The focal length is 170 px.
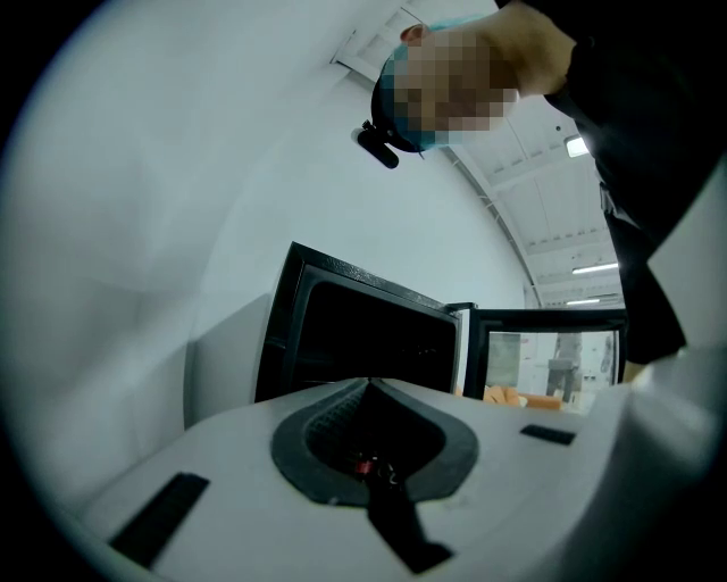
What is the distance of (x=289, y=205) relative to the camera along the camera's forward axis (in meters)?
0.491

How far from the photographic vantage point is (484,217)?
65.91 inches

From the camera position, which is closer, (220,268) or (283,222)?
(220,268)

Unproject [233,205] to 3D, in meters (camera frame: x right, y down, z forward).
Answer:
(-0.370, -0.239, 0.385)

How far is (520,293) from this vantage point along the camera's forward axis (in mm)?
2476

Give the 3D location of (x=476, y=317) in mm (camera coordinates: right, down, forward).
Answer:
(245, 62, 336)

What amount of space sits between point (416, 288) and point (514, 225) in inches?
109.61

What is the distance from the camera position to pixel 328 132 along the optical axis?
0.610m

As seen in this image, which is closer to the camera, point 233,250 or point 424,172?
point 233,250

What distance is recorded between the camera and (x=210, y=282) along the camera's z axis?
0.347 m

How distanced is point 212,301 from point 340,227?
1.522ft

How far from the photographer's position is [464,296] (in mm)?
1117

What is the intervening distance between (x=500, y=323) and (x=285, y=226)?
0.622 metres

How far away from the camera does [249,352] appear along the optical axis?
38.8 cm

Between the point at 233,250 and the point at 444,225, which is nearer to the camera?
the point at 233,250

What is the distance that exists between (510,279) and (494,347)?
8.328ft

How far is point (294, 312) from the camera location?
16.6 cm

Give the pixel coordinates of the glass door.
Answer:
(545, 352)
